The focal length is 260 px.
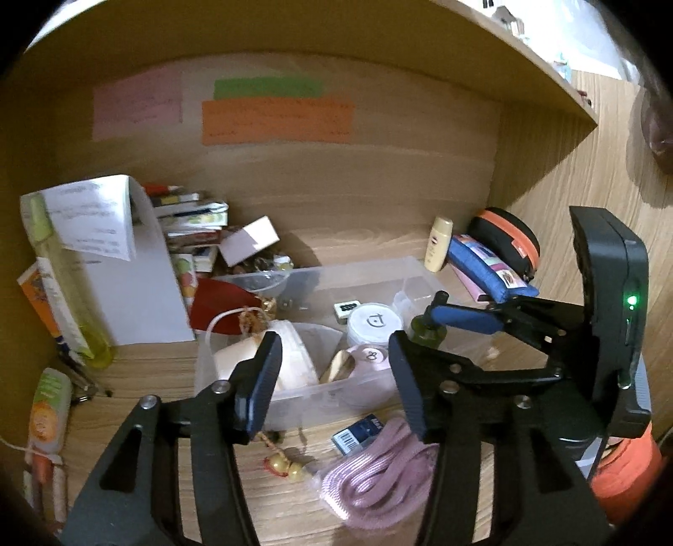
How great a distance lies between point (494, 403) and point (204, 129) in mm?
378

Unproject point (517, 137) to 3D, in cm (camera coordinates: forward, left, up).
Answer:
(35.3, -34.6, 25.5)

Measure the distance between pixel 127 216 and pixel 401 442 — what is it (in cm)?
28.4

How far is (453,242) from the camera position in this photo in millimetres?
436

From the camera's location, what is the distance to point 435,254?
442mm

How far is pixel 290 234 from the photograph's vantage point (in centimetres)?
38.8

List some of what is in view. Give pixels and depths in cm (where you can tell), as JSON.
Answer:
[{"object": "pink ring", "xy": [370, 357]}, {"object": "white round tub", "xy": [374, 324], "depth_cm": 28.6}, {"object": "clear plastic bin", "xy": [379, 269]}, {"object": "dark green bottle", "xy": [425, 332], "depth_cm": 24.4}, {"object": "white roll", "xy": [297, 361], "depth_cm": 17.3}, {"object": "small blue box", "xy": [358, 433], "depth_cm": 19.9}]

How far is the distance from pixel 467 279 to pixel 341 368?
314 mm

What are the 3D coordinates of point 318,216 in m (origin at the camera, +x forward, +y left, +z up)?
(0.388, 0.028, 0.084)

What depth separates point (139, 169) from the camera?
0.846ft

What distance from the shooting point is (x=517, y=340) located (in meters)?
0.31

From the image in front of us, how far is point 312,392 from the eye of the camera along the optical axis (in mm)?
164

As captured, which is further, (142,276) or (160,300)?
(160,300)

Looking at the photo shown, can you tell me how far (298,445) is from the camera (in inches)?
7.47

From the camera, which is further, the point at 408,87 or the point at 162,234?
the point at 408,87

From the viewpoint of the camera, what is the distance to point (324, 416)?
203mm

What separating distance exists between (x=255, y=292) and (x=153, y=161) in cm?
23.3
